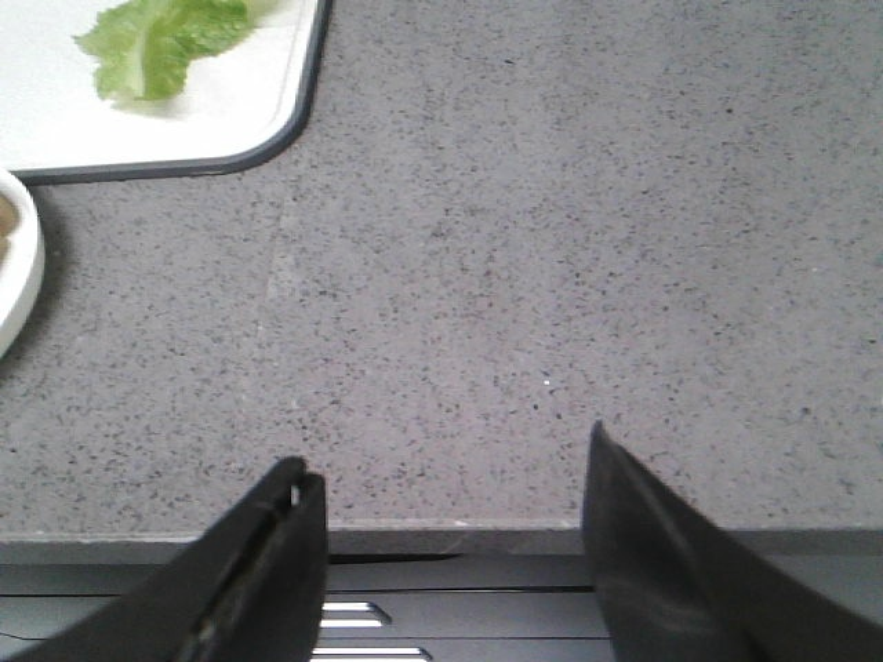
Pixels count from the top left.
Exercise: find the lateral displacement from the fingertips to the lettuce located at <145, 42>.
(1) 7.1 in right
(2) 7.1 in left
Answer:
2
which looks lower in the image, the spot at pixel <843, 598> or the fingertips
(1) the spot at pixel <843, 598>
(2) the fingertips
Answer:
1
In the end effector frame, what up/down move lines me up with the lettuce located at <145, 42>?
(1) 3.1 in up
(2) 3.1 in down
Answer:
1
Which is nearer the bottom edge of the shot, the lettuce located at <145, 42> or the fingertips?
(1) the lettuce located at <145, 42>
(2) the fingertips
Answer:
2
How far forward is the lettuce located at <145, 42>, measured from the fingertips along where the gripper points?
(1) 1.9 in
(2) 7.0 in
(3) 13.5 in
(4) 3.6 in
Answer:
3
